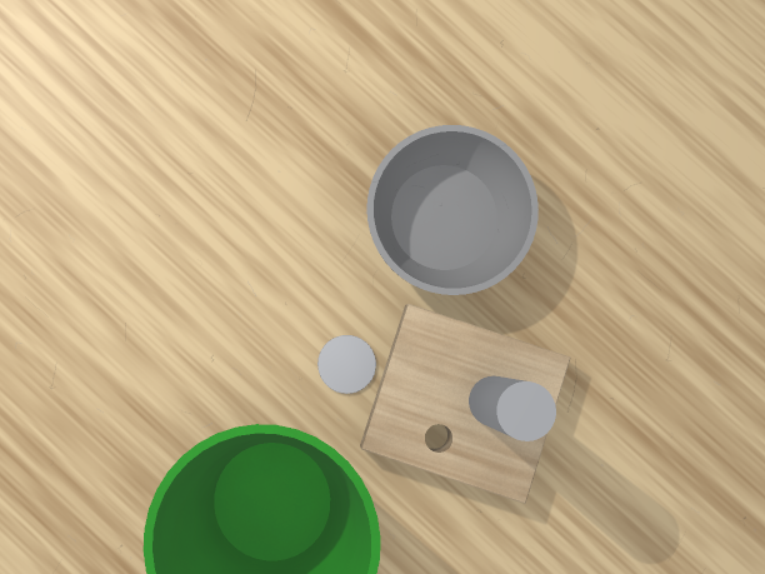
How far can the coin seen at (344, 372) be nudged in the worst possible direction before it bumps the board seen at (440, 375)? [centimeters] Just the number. 0.4
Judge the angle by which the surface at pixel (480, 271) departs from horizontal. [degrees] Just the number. 67
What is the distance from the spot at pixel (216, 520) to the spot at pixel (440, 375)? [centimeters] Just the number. 11.0
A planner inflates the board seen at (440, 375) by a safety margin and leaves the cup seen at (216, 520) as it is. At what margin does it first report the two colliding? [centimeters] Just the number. 1.4
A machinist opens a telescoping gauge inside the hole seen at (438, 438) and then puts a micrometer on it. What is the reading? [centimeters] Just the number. 1.1
